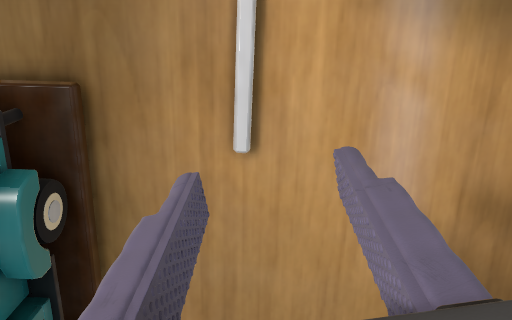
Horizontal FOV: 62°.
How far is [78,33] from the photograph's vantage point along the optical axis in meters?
0.343

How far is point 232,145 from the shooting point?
368 mm

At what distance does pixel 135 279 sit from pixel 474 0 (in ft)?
1.062

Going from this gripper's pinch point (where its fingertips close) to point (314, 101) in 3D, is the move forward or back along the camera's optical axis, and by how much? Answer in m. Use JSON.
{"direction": "forward", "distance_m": 0.145}

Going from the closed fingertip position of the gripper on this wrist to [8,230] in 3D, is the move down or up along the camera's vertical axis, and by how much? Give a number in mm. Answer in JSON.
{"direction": "down", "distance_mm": 38}

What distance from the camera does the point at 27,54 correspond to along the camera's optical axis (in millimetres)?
350

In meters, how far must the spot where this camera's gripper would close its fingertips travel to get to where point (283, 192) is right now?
0.175

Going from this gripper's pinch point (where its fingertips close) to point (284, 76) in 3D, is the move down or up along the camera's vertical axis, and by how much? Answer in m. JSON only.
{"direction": "up", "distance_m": 0.079}

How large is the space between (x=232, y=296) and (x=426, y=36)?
291mm

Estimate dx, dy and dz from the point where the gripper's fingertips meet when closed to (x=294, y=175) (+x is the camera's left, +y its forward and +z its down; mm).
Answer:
(-27, 167, 2)

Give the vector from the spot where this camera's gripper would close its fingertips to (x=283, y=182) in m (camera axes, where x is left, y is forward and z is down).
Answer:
(-0.018, 0.170, 0.009)

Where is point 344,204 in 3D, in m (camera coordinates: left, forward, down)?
(-0.039, 0.187, 0.020)

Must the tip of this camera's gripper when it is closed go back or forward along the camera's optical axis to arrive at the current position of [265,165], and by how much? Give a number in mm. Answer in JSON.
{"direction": "forward", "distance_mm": 165}

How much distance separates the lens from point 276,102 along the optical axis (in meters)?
0.355

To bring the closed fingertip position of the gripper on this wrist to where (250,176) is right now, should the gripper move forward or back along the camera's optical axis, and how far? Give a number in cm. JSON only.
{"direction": "forward", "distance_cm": 16.9}

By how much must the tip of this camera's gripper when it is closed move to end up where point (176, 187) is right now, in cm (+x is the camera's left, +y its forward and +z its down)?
(4.2, -1.9, 0.1)

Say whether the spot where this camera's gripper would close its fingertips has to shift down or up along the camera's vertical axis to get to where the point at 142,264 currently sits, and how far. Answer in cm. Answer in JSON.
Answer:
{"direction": "down", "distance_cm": 2.0}

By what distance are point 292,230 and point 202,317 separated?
0.434ft

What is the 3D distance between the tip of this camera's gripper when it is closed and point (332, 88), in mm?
167

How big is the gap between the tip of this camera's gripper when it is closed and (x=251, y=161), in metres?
0.165
